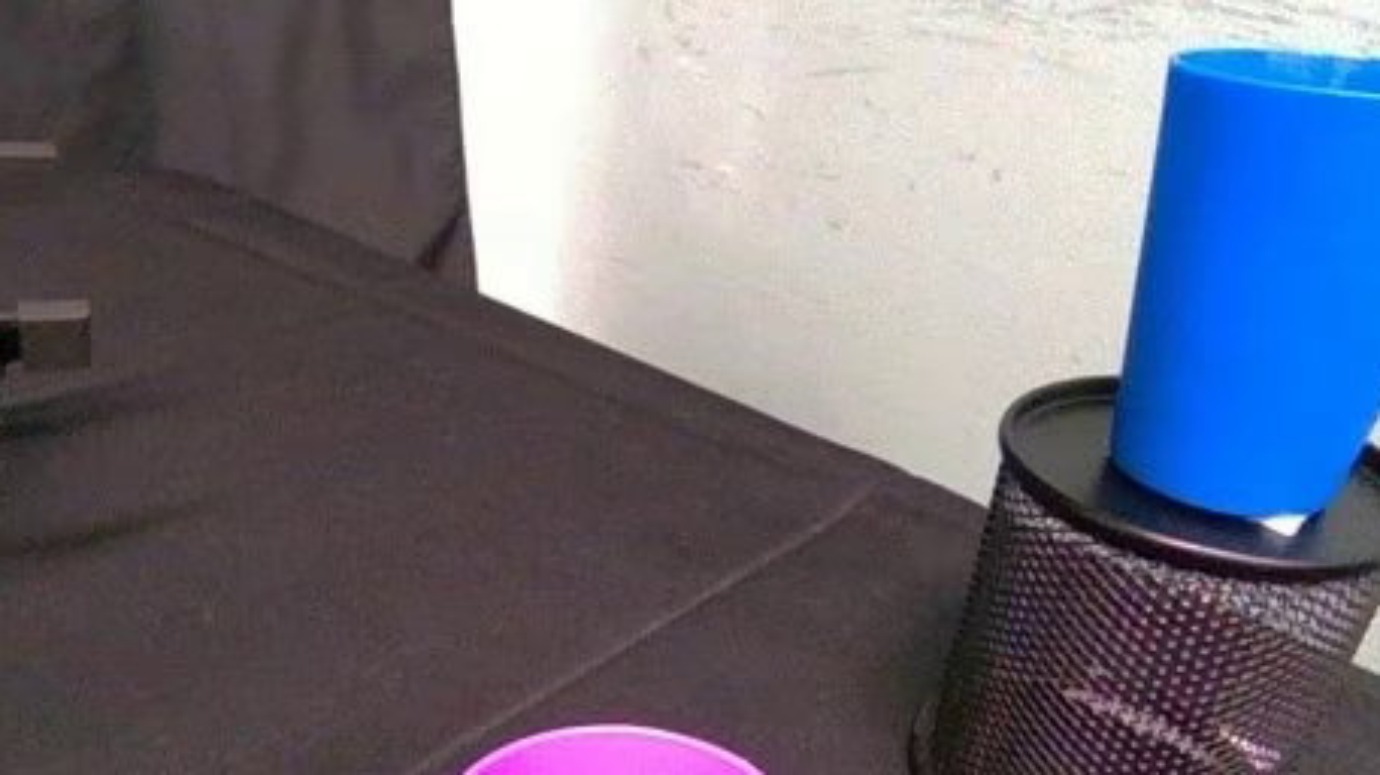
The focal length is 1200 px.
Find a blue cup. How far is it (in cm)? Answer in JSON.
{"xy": [1324, 186], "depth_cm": 20.1}
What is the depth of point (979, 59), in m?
0.654
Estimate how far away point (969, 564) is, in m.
0.401
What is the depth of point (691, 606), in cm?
37.9
